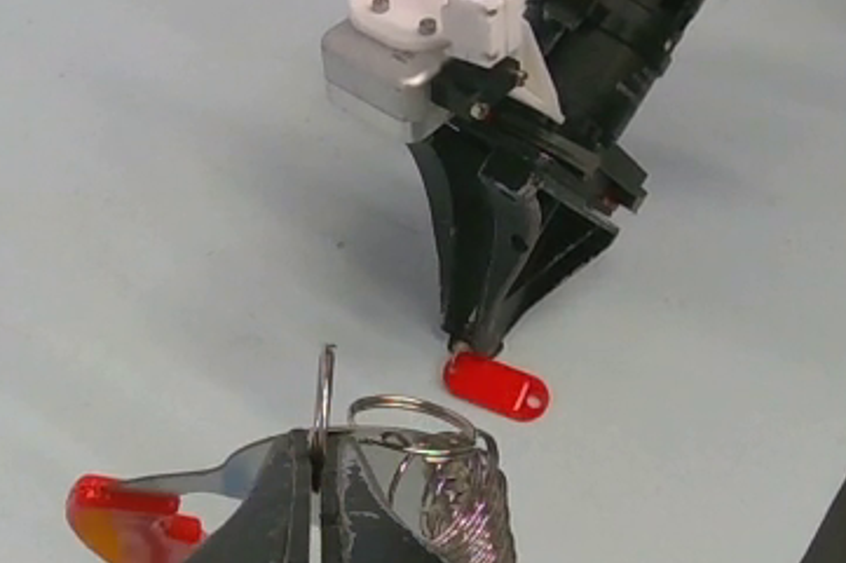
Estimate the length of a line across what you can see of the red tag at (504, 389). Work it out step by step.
Physical size ≈ 4.7 cm
Edge pixels: (447, 368), (548, 406)
Apparent size = sqrt((548 - 447)^2 + (406 - 368)^2) = 108 px
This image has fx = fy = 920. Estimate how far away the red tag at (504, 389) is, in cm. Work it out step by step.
Depth = focal length * physical size / apparent size = 920 * 4.7 / 108 = 40.0 cm
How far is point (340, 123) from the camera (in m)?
0.499
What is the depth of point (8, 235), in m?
0.491
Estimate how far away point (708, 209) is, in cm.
44.5
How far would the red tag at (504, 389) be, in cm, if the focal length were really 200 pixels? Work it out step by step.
Depth = focal length * physical size / apparent size = 200 * 4.7 / 108 = 8.7 cm
